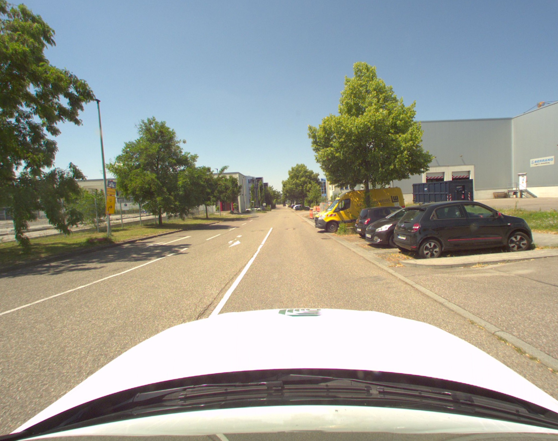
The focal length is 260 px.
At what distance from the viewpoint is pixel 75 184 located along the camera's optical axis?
11328 mm

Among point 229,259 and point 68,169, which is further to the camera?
point 68,169

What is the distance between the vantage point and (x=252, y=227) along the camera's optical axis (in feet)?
79.8

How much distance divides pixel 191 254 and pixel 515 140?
149 ft

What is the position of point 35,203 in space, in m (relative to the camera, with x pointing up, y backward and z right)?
(0.60, -9.82, -8.56)

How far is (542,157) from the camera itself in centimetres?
3064

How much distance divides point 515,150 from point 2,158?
164 ft

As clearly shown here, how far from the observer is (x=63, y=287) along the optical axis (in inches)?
254

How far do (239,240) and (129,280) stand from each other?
26.9 ft

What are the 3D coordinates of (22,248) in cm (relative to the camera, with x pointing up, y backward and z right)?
(-120, -1256, -1143)

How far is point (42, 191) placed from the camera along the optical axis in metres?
10.3

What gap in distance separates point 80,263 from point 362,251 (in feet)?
32.2

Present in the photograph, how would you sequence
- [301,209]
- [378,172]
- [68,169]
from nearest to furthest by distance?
1. [68,169]
2. [378,172]
3. [301,209]

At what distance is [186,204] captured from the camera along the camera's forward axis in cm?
2326

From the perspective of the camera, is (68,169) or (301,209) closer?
(68,169)

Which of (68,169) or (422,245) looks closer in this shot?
(422,245)

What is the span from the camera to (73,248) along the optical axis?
12.7m

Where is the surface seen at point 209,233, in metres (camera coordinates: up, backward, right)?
(-0.90, -20.15, -5.15)

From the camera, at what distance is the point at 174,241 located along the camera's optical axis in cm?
1535

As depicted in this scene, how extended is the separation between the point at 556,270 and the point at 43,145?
15907mm

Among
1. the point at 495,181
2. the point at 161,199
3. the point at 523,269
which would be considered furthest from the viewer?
the point at 495,181

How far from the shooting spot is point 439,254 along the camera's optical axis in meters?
6.86

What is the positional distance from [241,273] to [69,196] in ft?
29.4
